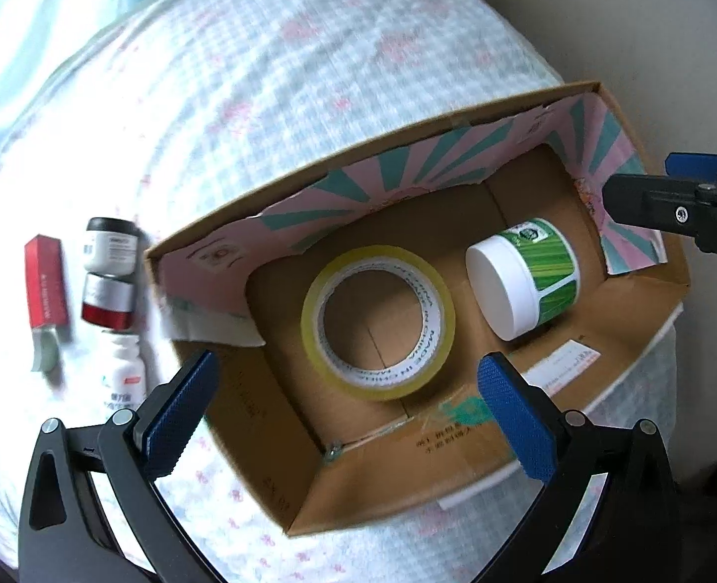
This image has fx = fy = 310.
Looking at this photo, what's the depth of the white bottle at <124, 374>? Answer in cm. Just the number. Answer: 20.7
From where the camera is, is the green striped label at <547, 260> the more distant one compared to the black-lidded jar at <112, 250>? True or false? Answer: false
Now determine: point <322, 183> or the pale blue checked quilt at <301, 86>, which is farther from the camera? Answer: pale blue checked quilt at <301, 86>
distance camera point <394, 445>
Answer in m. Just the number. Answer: 0.186
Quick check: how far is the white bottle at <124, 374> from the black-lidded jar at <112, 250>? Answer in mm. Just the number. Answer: 111
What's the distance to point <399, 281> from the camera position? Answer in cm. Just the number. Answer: 23.1
